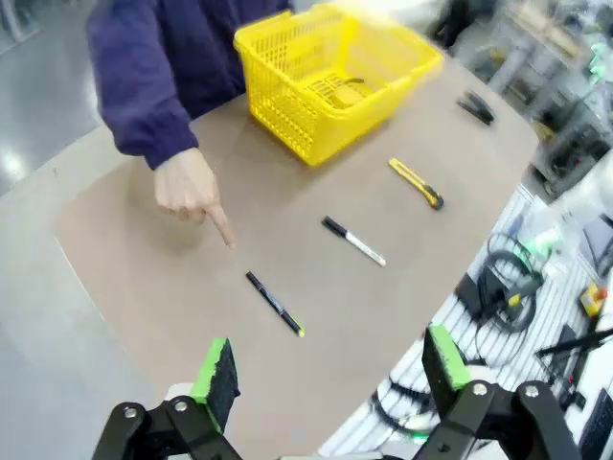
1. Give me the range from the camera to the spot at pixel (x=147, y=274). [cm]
51.2 centimeters, roughly.
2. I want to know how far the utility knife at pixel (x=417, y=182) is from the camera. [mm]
Estimated at 686 millimeters.
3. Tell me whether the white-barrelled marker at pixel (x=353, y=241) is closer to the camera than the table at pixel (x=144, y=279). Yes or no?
no
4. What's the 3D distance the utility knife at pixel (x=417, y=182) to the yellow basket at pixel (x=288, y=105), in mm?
Close to 312 millimeters.
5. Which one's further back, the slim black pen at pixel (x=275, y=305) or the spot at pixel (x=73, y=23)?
That would be the spot at pixel (x=73, y=23).
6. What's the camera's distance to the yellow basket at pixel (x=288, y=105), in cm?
About 54.3 centimeters.
